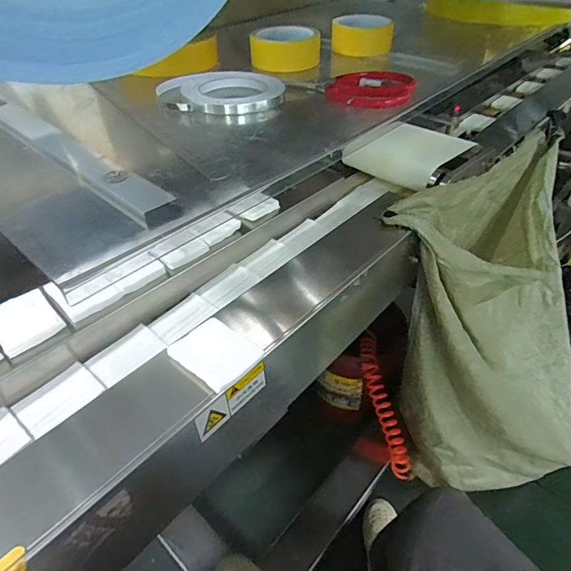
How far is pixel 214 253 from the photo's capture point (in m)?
0.657

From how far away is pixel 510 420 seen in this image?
0.932 metres

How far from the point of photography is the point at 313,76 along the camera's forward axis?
1.936ft

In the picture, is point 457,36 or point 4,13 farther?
point 457,36

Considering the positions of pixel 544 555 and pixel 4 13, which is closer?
pixel 4 13

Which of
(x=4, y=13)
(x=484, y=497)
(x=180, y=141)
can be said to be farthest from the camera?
(x=484, y=497)

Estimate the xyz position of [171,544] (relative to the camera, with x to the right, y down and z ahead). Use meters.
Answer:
(-0.277, 0.630, 1.012)

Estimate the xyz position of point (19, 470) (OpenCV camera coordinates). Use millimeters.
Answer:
(-479, 333, 748)

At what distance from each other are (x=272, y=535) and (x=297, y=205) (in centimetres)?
100.4

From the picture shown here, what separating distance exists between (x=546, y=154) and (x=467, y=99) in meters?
0.520

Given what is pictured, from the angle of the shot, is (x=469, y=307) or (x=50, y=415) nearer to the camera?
(x=50, y=415)

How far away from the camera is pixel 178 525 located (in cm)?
102.9

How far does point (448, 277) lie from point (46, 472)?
2.715 feet

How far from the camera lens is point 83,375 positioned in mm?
529

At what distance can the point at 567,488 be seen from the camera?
3.847 ft

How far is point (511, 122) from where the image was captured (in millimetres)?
1456

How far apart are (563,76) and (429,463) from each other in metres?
1.235

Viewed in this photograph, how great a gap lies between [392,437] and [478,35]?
0.956 metres

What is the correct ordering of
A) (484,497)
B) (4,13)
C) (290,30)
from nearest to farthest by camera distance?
(4,13) → (290,30) → (484,497)

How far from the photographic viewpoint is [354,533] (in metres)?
1.185

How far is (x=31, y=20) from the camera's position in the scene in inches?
8.75

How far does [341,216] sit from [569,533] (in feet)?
3.795

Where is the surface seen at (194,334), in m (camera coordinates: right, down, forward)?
(-0.109, 0.058, 0.496)
